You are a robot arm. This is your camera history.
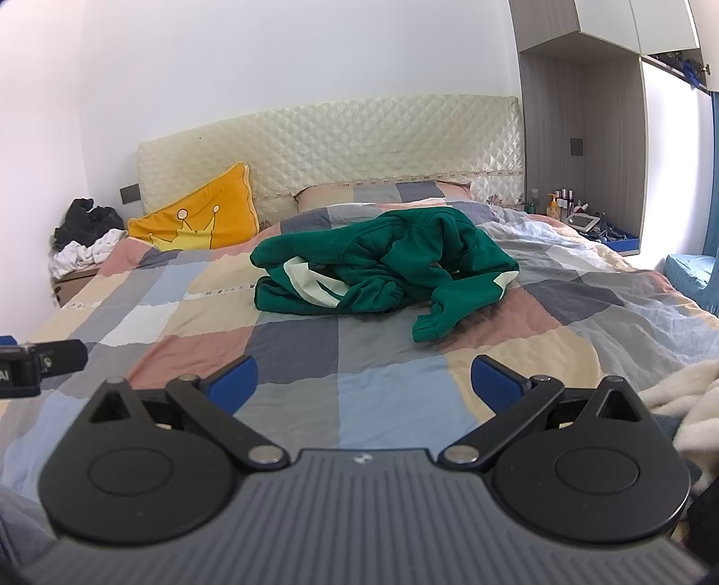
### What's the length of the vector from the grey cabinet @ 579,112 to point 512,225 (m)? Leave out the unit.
0.906

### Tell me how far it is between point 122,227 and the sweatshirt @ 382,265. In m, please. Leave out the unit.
1.521

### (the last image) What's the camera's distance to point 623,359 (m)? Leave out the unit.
0.368

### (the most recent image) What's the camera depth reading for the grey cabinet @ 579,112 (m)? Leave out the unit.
1.272

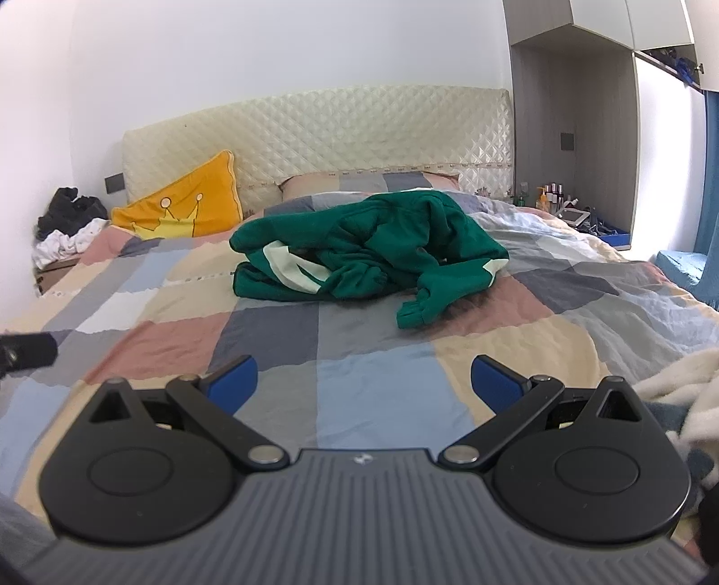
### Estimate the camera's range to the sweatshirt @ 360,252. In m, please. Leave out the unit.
0.598

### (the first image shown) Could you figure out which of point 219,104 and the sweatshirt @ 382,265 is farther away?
point 219,104

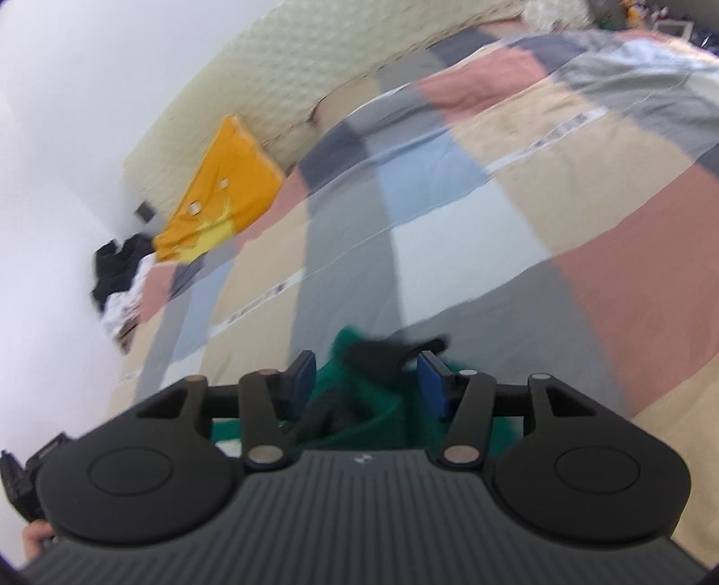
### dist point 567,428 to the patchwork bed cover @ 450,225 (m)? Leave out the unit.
0.374

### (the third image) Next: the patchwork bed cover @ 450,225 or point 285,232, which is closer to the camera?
patchwork bed cover @ 450,225

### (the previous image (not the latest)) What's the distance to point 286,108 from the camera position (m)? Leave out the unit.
1.202

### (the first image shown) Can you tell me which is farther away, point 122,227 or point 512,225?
point 122,227

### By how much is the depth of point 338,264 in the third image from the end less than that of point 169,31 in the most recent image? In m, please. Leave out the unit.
0.136

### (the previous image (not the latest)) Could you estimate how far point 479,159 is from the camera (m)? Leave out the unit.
1.323

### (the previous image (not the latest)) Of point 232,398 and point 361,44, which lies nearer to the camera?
point 232,398

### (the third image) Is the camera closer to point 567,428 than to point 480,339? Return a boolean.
True

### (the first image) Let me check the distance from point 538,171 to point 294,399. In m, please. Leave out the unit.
1.477

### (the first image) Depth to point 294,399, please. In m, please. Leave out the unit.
0.419

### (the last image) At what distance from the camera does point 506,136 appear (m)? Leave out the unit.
0.491

